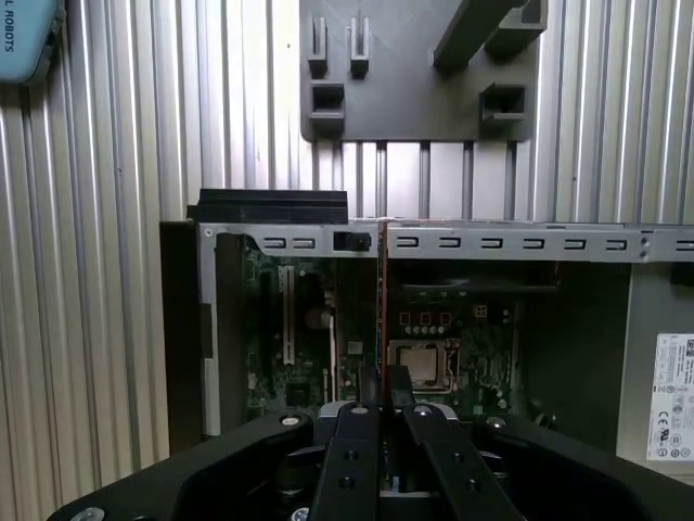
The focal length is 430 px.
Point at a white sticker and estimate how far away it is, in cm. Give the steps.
Pixel: (675, 395)
Edges: (670, 333), (670, 461)
Size in the image = 461 - 333 = 128 px
Real size ~ 7.9 cm
Depth = focal length * real size / size in the image = 430 * 7.9 / 128 = 26.5 cm
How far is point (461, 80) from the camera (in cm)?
37.1
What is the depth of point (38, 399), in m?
0.409
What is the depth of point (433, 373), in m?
0.391
